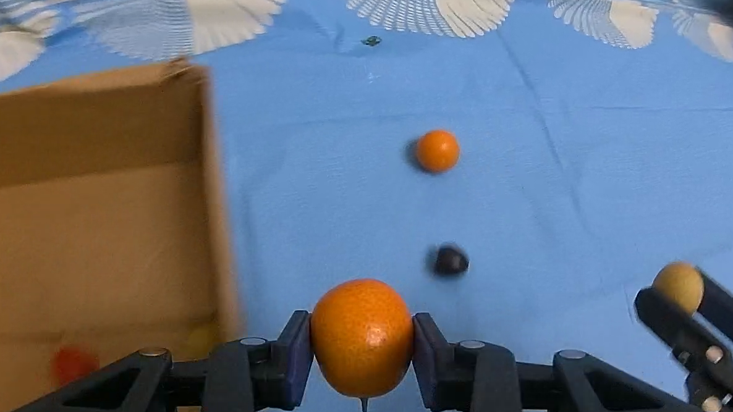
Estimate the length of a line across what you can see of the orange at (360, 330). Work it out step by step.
Real size ≈ 3.6 cm
Opposite edges: (347, 282), (379, 395)
Size in the image = √((379 - 347)² + (395 - 282)²) = 117 px
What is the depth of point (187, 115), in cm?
29.8
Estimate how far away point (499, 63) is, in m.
0.490
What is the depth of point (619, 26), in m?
0.584
